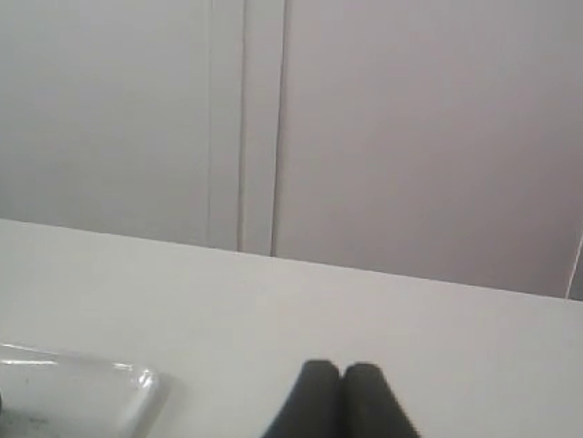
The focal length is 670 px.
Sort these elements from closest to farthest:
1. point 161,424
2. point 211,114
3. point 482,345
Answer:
point 161,424
point 482,345
point 211,114

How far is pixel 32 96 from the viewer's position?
123.0cm

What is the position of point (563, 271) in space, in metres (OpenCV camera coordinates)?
(0.466, 0.089, 1.132)

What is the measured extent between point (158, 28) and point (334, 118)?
1.037 ft

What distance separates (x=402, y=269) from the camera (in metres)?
1.19

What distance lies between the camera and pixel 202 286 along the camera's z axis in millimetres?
706

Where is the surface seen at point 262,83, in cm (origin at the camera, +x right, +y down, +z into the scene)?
(-4.6, -21.9, 110.5)

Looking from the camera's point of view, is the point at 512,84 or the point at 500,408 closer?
the point at 500,408

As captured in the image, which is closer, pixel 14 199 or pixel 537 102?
pixel 537 102

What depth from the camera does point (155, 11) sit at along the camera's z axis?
1.11 meters

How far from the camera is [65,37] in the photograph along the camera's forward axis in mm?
1169

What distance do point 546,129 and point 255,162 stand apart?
0.48 meters

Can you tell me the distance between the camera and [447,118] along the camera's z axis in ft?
3.45

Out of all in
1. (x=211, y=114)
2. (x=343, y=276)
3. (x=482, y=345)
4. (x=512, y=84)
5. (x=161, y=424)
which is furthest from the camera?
(x=211, y=114)

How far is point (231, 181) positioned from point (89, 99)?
277mm

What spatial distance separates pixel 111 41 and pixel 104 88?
81mm

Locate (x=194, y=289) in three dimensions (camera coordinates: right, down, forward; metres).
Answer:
(-0.100, 0.072, 0.702)

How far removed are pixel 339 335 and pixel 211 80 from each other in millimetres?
618

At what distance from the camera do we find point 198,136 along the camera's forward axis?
117.4 cm

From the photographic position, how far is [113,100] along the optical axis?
1189 mm

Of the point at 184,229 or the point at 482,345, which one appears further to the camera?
the point at 184,229

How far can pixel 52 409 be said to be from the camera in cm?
52.7

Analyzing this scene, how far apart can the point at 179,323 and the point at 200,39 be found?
0.60 m
